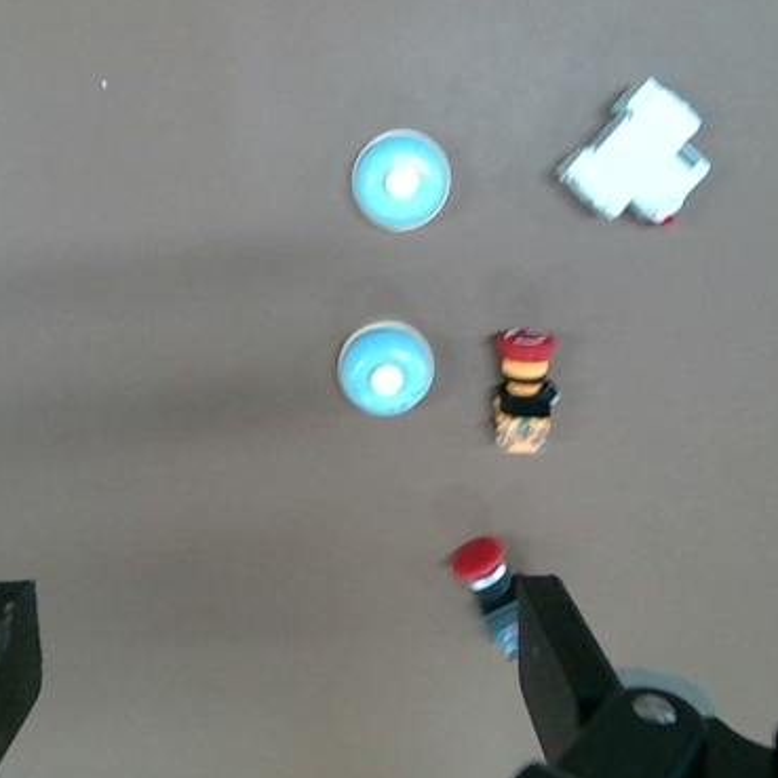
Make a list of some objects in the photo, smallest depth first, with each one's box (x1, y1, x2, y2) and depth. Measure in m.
1. white toy car: [557, 78, 711, 226], 0.493 m
2. blue round button: [352, 129, 451, 232], 0.508 m
3. blue round button: [337, 320, 434, 417], 0.524 m
4. toy figure with red hat: [493, 329, 559, 453], 0.532 m

